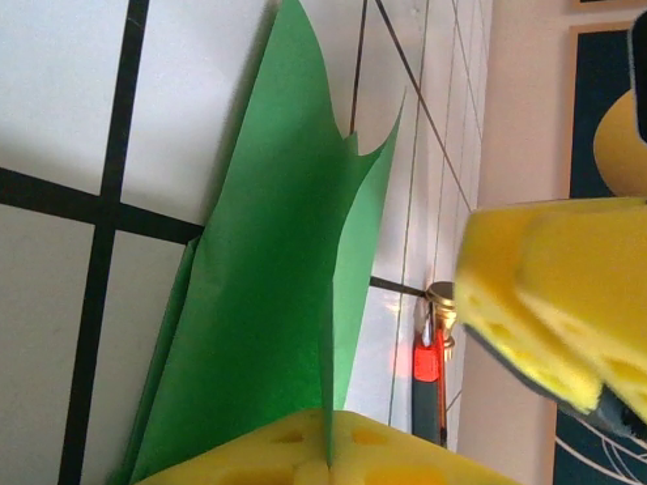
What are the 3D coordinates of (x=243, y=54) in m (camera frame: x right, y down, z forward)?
(-0.016, -0.038, 0.103)

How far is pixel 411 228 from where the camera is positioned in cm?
26.8

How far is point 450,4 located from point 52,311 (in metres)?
0.347

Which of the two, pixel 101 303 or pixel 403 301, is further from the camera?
pixel 403 301

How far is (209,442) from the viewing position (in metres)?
0.096

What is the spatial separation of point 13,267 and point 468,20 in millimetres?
458

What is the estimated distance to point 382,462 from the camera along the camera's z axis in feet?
0.234

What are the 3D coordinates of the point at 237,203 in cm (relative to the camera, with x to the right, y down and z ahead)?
(-1.7, -0.8, 10.0)

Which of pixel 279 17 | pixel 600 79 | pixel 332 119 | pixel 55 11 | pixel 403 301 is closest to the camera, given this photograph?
pixel 55 11

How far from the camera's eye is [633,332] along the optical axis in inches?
3.37

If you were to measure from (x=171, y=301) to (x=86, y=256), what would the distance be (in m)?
0.020

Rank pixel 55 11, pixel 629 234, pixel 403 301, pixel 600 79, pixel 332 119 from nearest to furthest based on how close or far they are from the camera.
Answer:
pixel 55 11 → pixel 629 234 → pixel 332 119 → pixel 403 301 → pixel 600 79

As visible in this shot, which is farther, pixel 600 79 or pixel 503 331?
pixel 600 79

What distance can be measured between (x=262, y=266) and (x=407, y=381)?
0.656 feet

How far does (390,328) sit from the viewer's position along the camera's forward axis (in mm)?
240

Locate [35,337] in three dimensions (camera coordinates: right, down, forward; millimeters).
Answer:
(-35, 12, 62)

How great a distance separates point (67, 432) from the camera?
0.067 meters

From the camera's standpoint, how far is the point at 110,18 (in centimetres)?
7.0

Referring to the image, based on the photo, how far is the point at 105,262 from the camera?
7.2cm

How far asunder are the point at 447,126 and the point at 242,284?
11.86 inches

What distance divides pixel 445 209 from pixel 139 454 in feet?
1.084

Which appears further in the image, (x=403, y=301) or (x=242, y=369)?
(x=403, y=301)

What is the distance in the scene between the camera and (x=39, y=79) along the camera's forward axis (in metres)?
0.060
